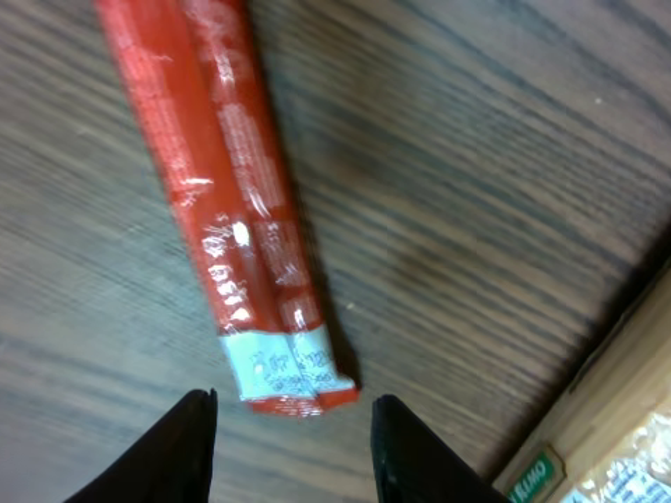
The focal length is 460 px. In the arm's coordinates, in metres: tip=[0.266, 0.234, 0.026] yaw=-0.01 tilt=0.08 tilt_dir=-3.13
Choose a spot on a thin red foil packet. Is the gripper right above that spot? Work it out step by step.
Thin red foil packet: pixel (178, 39)
Where the gripper would land: (301, 346)
Error right in the picture ≈ -0.025 m
Error up in the picture ≈ 0.072 m
Picture right, in the arm's axes = (cos(yaw), sin(yaw)) = (cos(-0.01), sin(-0.01)) = (1.000, -0.010)
Picture up, in the arm's axes = (-sin(yaw), cos(yaw)) = (0.010, 1.000)
Move = error right * picture right + error up * picture up = -0.025 * (1.000, -0.010) + 0.072 * (0.010, 1.000) = (-0.024, 0.072) m
Goal = tip + move = (0.266, 0.234) + (-0.024, 0.072) = (0.242, 0.306) m
Distance to move = sqrt((-0.024)^2 + 0.072^2) = 0.076 m
Lined up (within 0.02 m)? 0.076 >= 0.02, so no
